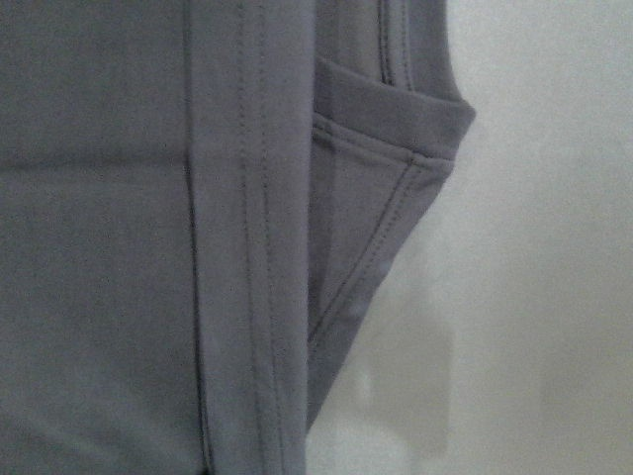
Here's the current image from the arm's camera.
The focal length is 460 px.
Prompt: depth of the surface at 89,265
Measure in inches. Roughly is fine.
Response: approximately 5 inches

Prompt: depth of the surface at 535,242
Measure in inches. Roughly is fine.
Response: approximately 6 inches

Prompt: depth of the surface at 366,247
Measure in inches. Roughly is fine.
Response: approximately 6 inches

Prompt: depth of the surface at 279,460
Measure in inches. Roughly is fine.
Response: approximately 6 inches

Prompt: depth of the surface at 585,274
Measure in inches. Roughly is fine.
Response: approximately 7 inches

